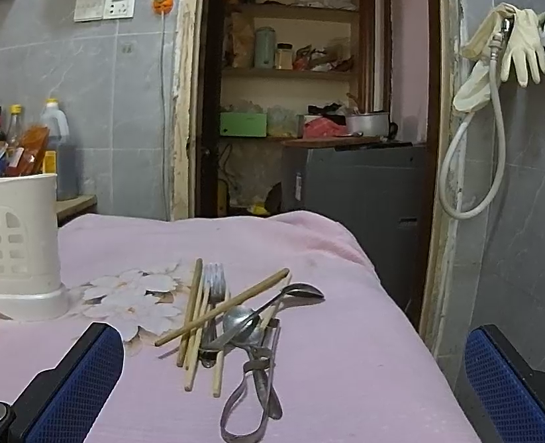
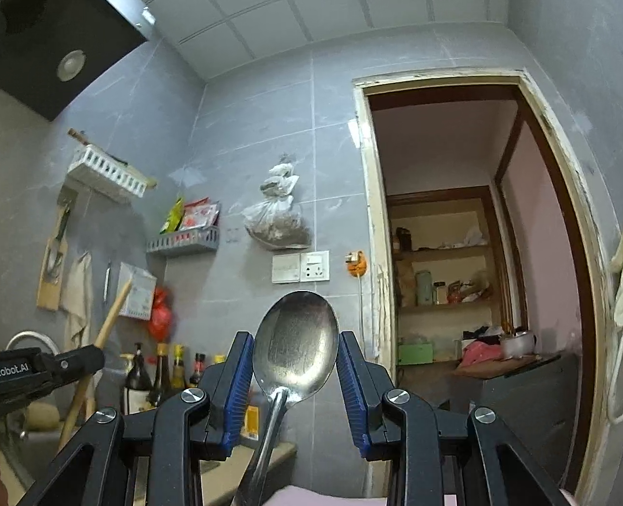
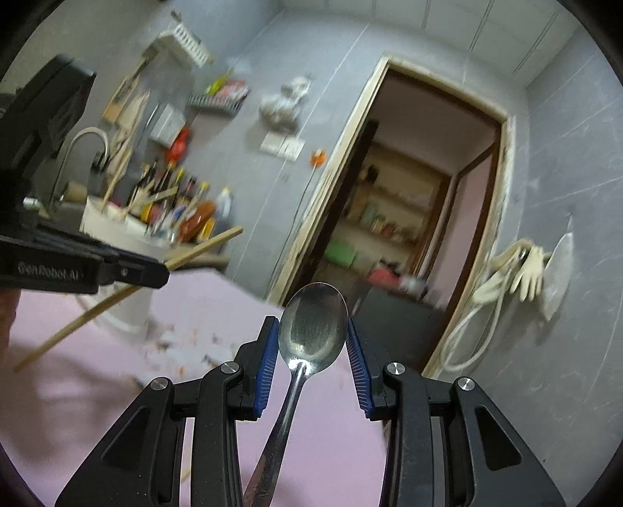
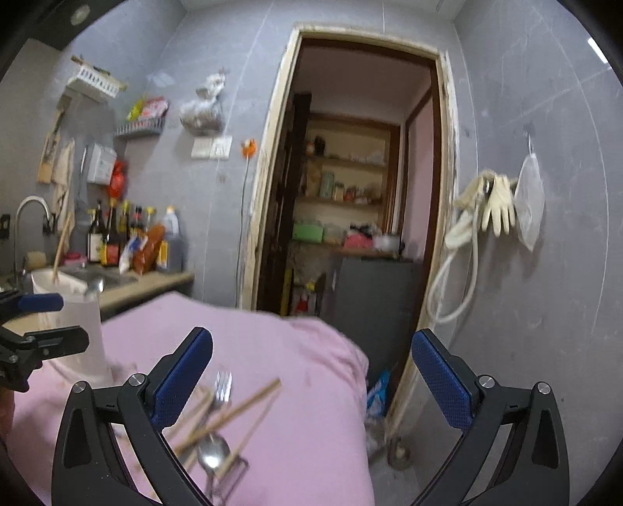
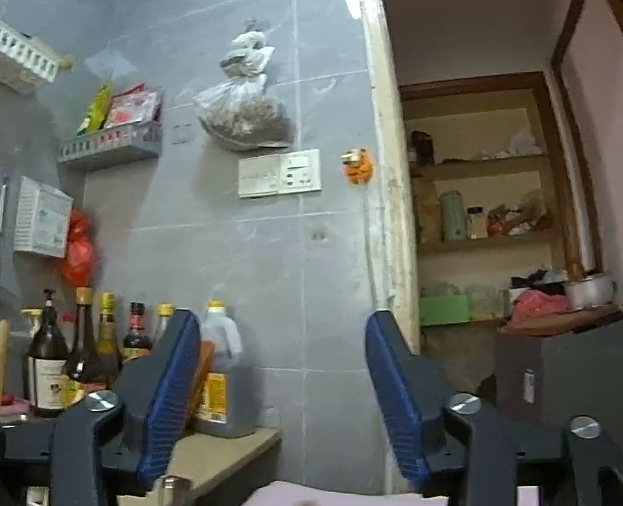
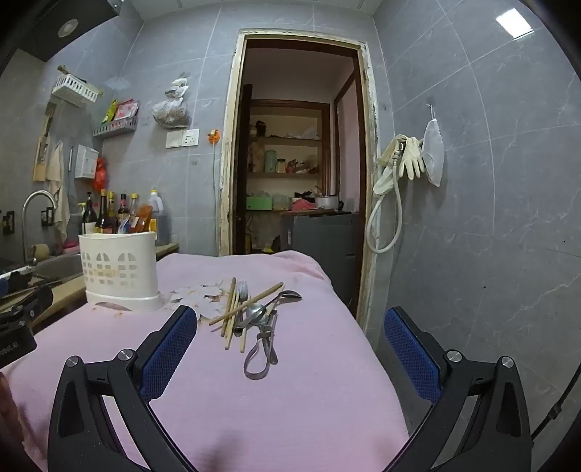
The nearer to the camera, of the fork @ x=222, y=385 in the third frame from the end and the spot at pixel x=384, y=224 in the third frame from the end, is the fork @ x=222, y=385 in the third frame from the end.
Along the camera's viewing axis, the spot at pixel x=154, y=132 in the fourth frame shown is 79.2 cm out.
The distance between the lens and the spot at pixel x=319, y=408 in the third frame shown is 26.9 cm.
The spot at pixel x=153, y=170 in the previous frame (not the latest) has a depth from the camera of 94.0 cm.
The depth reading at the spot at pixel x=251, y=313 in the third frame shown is 48.7 cm.
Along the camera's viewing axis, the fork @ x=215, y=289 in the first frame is 43.4 cm out.
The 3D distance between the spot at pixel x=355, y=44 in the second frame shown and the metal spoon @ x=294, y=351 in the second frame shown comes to 140.3 cm.
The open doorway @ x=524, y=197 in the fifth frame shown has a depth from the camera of 198.4 cm.
